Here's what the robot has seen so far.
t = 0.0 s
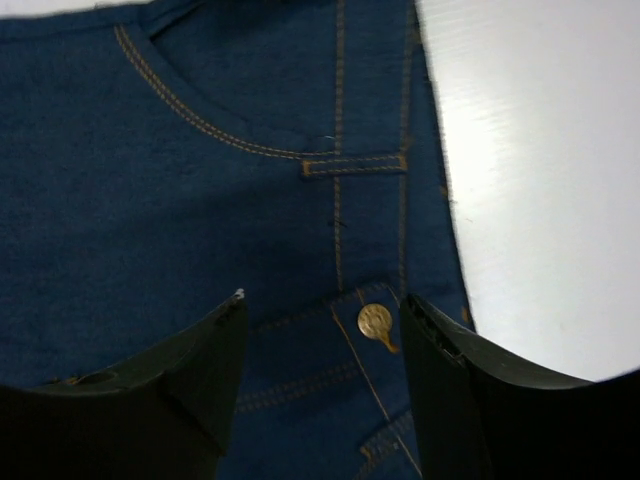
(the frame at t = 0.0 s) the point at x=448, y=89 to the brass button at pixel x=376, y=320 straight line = 6 inches
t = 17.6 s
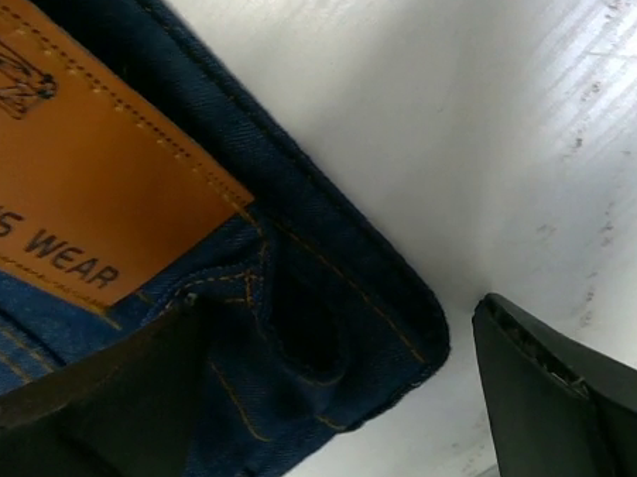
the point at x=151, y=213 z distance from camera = 5 inches
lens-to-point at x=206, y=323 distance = 6 inches
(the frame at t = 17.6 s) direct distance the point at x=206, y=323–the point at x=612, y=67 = 4 inches
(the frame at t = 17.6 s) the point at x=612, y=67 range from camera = 4 inches
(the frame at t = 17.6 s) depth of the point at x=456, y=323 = 6 inches
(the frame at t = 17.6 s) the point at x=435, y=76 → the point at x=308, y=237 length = 2 inches
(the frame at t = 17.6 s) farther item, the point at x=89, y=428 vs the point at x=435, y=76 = the point at x=435, y=76
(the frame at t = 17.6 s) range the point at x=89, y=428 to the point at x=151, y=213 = 2 inches
